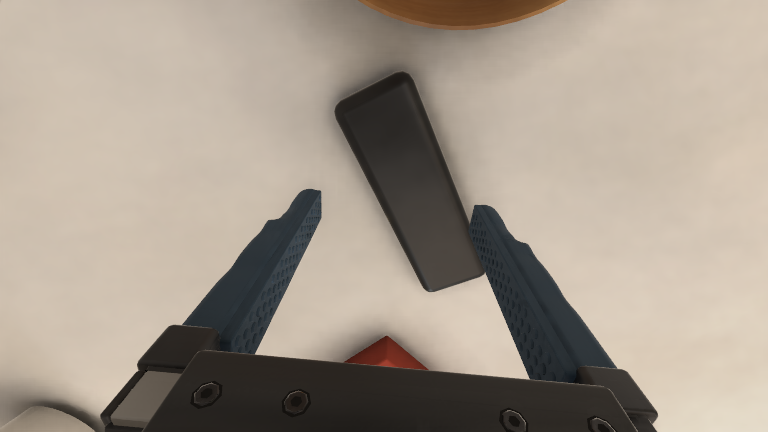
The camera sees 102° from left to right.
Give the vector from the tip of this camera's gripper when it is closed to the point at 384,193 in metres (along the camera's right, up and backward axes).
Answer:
(-0.006, 0.012, -0.027)

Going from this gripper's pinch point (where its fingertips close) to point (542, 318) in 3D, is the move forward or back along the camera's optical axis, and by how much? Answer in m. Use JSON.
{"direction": "back", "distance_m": 0.077}

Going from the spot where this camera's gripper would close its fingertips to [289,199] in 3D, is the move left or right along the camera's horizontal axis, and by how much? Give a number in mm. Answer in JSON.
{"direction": "left", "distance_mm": 73}

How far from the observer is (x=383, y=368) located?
6.0cm

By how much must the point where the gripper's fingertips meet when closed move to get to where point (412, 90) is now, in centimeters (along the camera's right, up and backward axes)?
(0.9, 6.6, -0.1)

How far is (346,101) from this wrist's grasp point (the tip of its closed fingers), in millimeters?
68

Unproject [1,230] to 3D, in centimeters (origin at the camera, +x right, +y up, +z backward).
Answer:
(-29.6, -1.1, -24.0)

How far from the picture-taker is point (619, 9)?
160mm

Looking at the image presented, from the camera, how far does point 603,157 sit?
19.5cm

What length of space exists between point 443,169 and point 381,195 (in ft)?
0.136

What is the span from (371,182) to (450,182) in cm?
4.9

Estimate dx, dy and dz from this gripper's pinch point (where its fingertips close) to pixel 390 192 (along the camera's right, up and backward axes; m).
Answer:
(-0.003, 0.012, -0.026)

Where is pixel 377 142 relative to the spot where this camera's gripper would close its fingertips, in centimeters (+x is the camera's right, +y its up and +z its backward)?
(-1.0, 4.0, -1.3)

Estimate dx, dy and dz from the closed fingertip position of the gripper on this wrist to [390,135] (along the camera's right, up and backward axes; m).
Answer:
(-0.003, 0.044, -0.010)

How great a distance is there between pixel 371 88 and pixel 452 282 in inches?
5.54

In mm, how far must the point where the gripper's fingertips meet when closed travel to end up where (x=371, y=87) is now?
69

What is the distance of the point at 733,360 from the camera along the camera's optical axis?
0.267 metres

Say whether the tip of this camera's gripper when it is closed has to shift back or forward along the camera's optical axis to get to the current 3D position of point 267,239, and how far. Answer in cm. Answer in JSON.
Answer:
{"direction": "back", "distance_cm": 5.3}

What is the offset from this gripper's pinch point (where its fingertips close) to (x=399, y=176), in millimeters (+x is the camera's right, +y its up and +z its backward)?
(3, 22, -21)

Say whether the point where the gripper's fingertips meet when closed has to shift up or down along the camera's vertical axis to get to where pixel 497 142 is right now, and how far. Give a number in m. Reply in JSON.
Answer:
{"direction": "up", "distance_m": 0.043}
